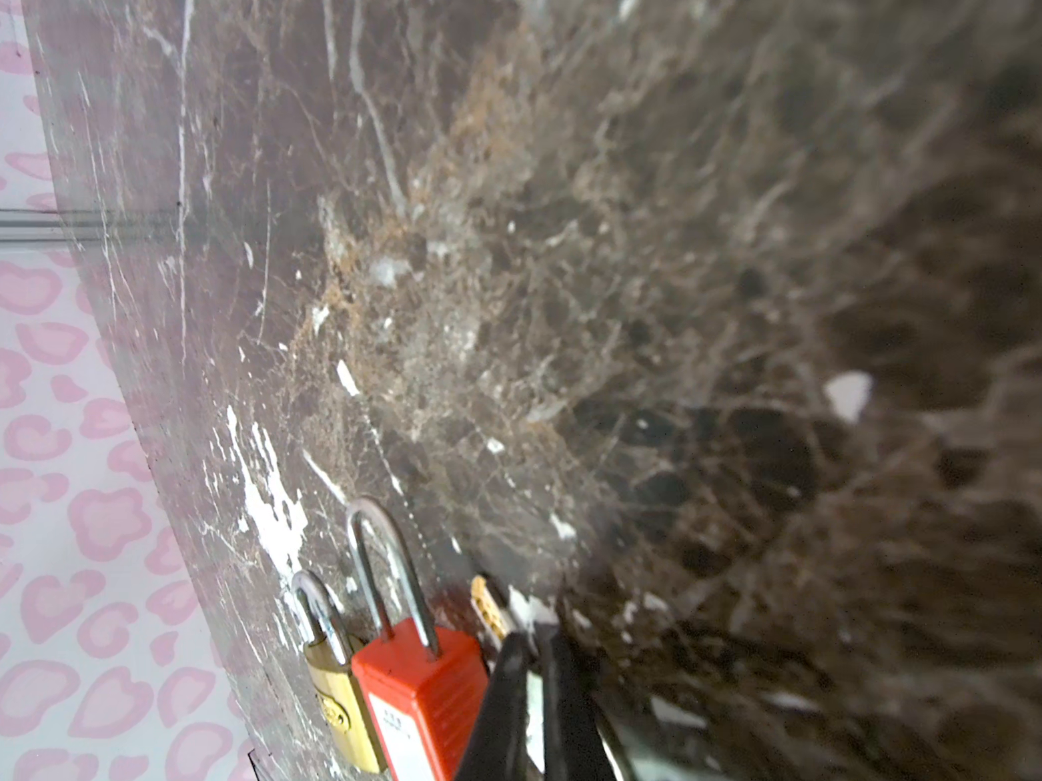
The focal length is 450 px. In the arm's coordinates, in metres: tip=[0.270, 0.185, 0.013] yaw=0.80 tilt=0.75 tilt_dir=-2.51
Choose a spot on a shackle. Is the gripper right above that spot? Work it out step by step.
Shackle: pixel (308, 587)
Going straight down, the gripper lands at: (547, 640)
Error right in the picture ≈ -0.107 m
Error up in the picture ≈ -0.041 m (as if seen from straight overhead; perspective puts the point's pixel above the landing spot)
Picture right, in the arm's axes = (cos(yaw), sin(yaw)) = (cos(0.80), sin(0.80)) = (0.697, 0.717)
Picture up, in the arm's axes = (-sin(yaw), cos(yaw)) = (-0.717, 0.697)
Move = error right × picture right + error up × picture up = -0.107 × (0.697, 0.717) + (-0.041) × (-0.717, 0.697) = (-0.045, -0.105) m
New position = tip + move = (0.270, 0.185) + (-0.045, -0.105) = (0.225, 0.080) m
Length of the move = √((-0.045)² + (-0.105)²) = 0.114 m
Lined up (within 0.02 m)? 0.114 ≥ 0.02, so no
